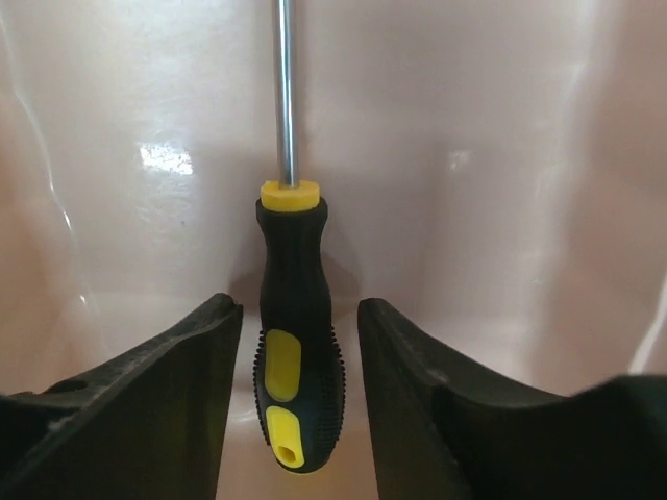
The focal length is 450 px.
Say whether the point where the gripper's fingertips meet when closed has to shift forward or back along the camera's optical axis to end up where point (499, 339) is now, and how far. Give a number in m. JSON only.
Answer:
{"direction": "forward", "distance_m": 0.021}

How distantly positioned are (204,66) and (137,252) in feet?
0.203

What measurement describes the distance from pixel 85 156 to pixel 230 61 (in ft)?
0.166

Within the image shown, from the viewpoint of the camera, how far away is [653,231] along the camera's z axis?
12.1 centimetres

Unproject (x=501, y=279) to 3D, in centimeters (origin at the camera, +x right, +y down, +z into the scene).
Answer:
(5.7, 1.0, 15.7)

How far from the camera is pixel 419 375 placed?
80 millimetres

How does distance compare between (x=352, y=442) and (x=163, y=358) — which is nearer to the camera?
(x=163, y=358)

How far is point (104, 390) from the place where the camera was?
0.068 m

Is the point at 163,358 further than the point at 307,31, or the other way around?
the point at 307,31

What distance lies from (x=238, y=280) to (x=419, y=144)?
72 millimetres

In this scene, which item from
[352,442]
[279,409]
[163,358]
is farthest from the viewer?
[352,442]

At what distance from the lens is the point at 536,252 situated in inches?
5.99

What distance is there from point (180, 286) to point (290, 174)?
54mm

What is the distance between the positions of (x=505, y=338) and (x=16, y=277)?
0.164 m

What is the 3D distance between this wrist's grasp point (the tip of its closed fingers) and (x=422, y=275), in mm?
43

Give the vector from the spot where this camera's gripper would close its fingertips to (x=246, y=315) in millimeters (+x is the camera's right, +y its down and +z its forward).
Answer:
(-19, 5, 6)

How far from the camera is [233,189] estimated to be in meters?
0.133

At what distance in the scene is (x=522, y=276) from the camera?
0.157 metres

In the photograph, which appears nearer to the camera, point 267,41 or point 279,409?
point 267,41

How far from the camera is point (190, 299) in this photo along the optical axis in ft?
0.492

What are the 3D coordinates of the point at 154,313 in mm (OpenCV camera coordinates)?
(-62, 22, 151)

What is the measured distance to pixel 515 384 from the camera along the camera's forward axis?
0.251 ft

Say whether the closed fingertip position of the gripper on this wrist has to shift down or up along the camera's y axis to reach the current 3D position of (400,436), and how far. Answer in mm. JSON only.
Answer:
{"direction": "down", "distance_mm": 19}

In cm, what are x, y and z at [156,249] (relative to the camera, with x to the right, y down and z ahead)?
(-5.6, 0.0, 14.0)

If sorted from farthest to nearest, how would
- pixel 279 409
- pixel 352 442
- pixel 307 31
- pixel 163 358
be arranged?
pixel 352 442
pixel 279 409
pixel 307 31
pixel 163 358

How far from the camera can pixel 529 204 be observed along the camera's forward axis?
0.471 feet
